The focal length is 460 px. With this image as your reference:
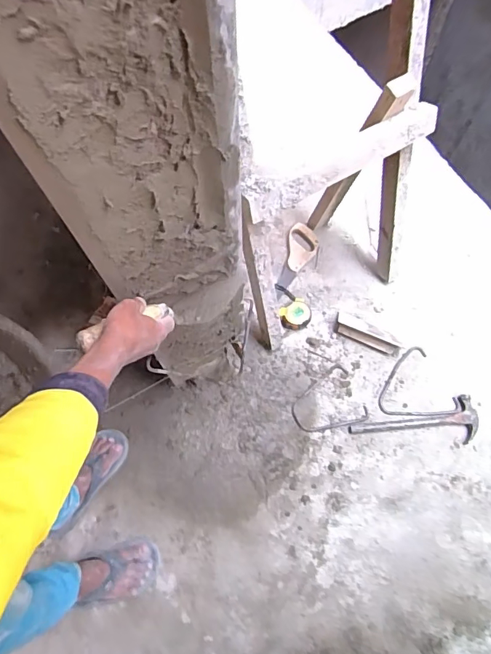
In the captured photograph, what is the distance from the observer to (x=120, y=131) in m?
0.397

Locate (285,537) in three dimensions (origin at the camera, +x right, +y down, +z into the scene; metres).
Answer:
(0.093, 0.496, 1.072)

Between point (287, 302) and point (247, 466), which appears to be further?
point (287, 302)

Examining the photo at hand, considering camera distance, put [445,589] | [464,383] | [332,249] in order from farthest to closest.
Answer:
[332,249] > [464,383] > [445,589]

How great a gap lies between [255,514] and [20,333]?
0.730 meters

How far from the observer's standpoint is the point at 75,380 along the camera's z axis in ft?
1.434

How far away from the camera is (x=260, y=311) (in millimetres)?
1108

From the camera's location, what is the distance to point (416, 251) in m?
1.318

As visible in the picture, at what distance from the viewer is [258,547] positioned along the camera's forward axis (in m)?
1.066

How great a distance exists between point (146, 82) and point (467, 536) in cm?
114.5

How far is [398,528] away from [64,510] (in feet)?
2.549

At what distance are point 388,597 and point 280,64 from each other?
1694 millimetres

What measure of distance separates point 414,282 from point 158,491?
0.890m

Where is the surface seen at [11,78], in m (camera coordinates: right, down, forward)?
(-0.155, -0.165, 0.302)

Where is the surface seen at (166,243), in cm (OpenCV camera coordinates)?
(-9.8, -10.4, 56.4)

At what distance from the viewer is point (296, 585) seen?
1.028 metres

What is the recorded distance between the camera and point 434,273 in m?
1.315

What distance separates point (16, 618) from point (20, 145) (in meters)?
0.670

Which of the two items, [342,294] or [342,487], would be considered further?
[342,294]

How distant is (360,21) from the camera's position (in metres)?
2.142

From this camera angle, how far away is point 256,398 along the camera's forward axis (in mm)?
1185

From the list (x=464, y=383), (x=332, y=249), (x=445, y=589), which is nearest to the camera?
(x=445, y=589)

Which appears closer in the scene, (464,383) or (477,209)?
(464,383)
